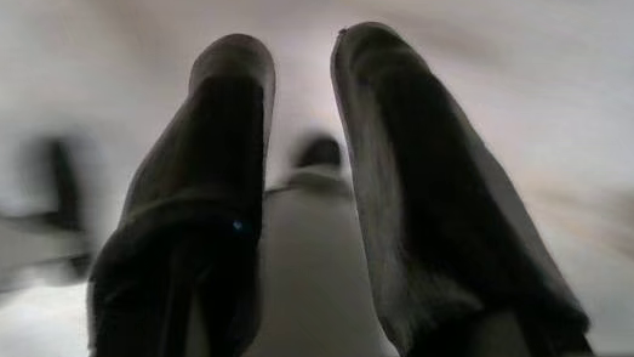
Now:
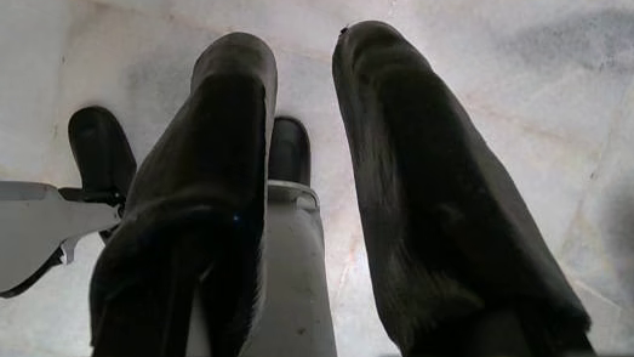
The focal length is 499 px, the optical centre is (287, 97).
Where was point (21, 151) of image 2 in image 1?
out of view
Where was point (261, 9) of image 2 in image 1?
[104, 93]
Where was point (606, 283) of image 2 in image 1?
out of view
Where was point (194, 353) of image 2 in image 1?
on the gripper
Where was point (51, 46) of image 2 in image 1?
out of view
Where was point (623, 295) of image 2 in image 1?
out of view
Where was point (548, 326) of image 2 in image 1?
on the gripper
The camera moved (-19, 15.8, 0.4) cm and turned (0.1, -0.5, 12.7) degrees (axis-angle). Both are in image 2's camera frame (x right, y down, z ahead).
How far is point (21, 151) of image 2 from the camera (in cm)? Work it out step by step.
Same point in image 1: out of view, so can't triangulate
Depth ~ 66.1 cm
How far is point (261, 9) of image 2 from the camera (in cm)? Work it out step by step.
Same point in image 1: (104, 93)
Lens distortion: small
With the camera's turn undone = (104, 93) rotated by (-0.1, 0.5, -12.7) degrees = (113, 134)
Disparity in x = 113 - 261 = -148 px
Pixels from centre = 113 - 287 = -174 px
Depth = (focal length * move right - pixels from centre * move ahead) / disparity = (499 * (-19) - (-174) * 0.4) / (-148) = (-9481 - (-69.6)) / (-148) = -9411.4 / (-148) = 63.6 cm
